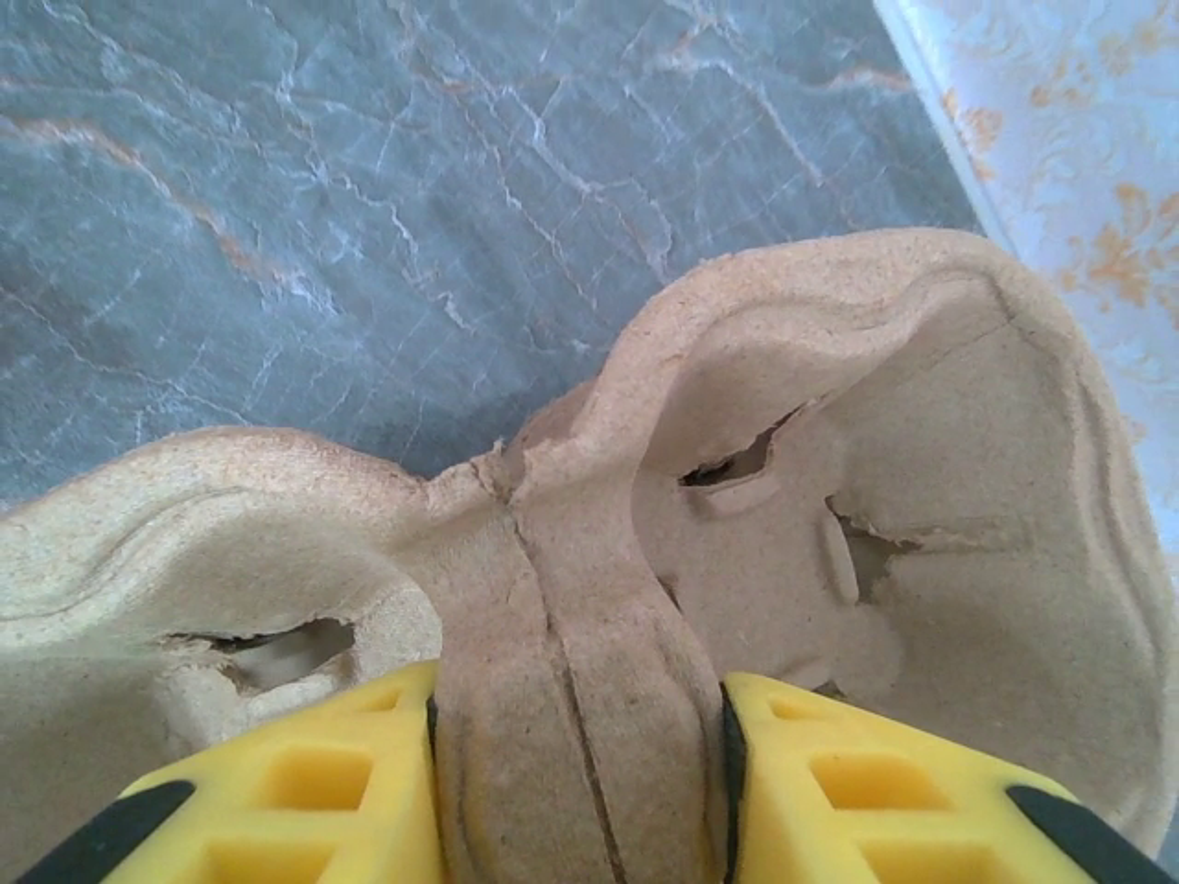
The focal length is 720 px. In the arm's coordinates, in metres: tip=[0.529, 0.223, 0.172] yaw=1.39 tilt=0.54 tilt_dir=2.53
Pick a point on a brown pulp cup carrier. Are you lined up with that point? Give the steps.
Brown pulp cup carrier: at (840, 470)
Spot straight below the gripper: (599, 706)
Offset right in the image ≈ 0.059 m
Offset up in the image ≈ 0.030 m
Image right, in the arm's axes = (cos(yaw), sin(yaw)) = (cos(1.39), sin(1.39)) = (0.180, 0.984)
Image up, in the arm's axes = (-sin(yaw), cos(yaw)) = (-0.984, 0.180)
Move = offset right × image right + offset up × image up = 0.059 × (0.180, 0.984) + 0.030 × (-0.984, 0.180) = (-0.019, 0.063) m
New position = tip + move = (0.529, 0.223) + (-0.019, 0.063) = (0.510, 0.286) m
Length of the move = √((-0.019)² + 0.063²) = 0.066 m
Lined up (within 0.02 m)? 0.066 ≥ 0.02, so no
